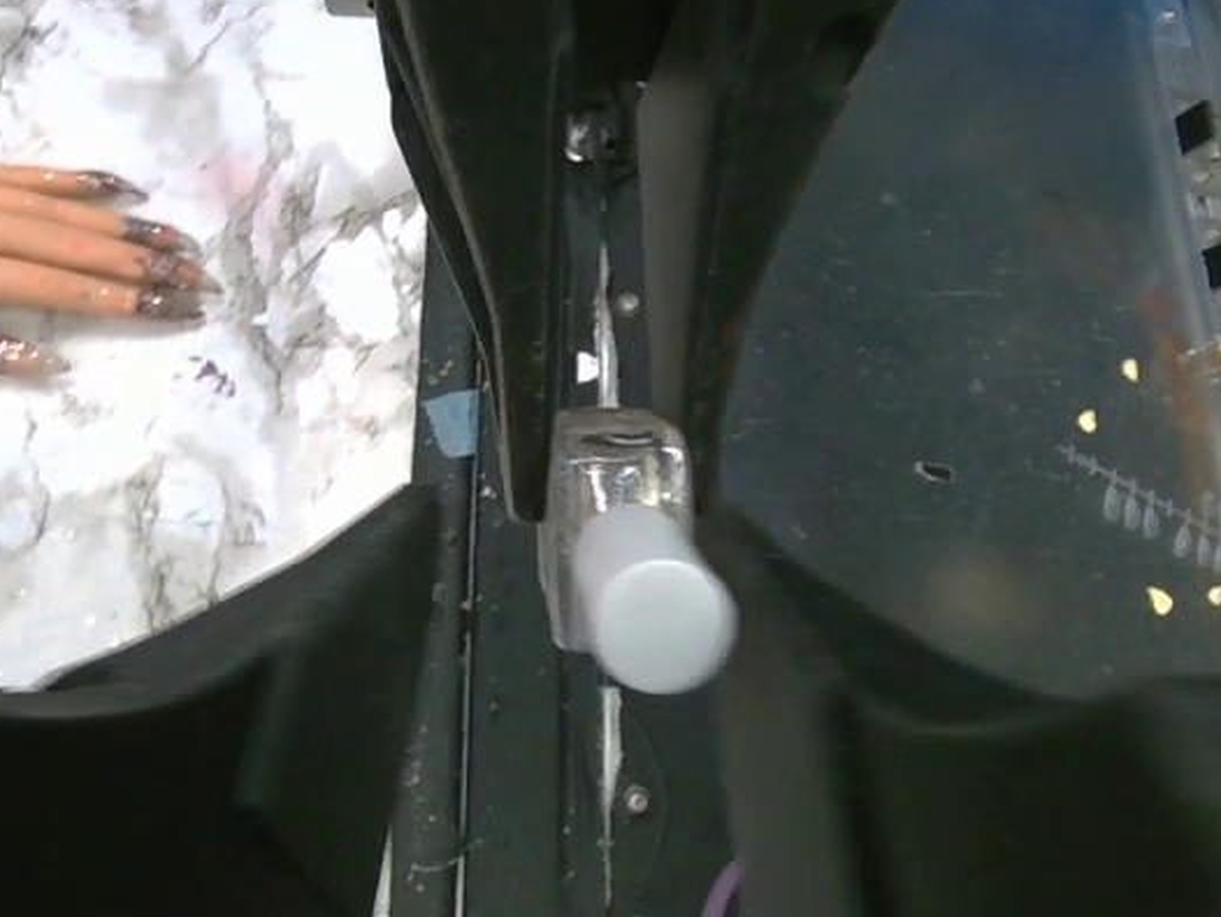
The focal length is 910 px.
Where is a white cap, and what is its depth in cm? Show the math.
Location: (660, 616)
Edge pixels: (590, 642), (701, 562)
Span in pixels = sqrt((701 - 590)^2 + (642 - 562)^2) = 137 px
Physical span ≈ 1.5 cm
Distance from the camera = focal length * physical span / span in pixels = 910 * 1.5 / 137 = 10.0 cm
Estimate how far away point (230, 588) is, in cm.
38.1
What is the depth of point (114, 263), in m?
0.385
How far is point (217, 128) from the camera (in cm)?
43.8
